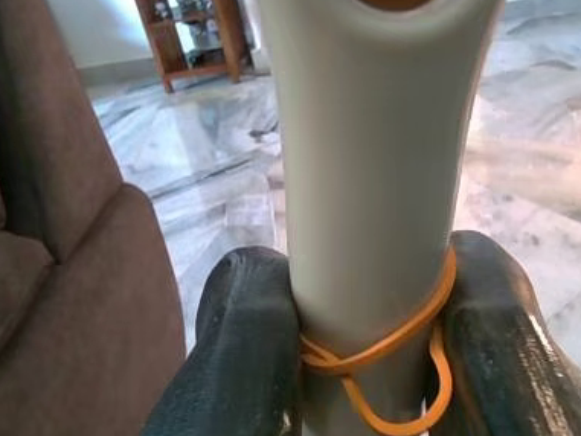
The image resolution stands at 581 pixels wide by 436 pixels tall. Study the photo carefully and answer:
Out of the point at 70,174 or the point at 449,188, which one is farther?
the point at 70,174

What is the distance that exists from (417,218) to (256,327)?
0.86 inches

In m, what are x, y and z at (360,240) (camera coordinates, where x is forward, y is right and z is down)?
(0.069, 0.008, 0.002)

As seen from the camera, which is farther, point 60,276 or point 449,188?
point 60,276

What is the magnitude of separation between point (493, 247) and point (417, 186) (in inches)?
1.13

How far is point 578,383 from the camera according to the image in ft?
0.211

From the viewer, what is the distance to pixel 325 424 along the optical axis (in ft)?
0.289

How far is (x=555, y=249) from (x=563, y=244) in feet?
0.078

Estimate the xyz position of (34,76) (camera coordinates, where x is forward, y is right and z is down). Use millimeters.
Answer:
(812, -326, -180)

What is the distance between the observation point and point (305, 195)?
0.069 meters

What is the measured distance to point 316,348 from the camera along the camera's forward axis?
80 millimetres

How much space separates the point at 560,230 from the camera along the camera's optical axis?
1332mm

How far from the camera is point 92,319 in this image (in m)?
0.798

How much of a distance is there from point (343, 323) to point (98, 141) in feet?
2.821

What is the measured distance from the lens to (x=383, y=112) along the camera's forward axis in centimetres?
6.1

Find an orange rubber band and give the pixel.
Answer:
(378, 365)

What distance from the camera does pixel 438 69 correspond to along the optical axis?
0.061 m

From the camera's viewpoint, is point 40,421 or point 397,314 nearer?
point 397,314
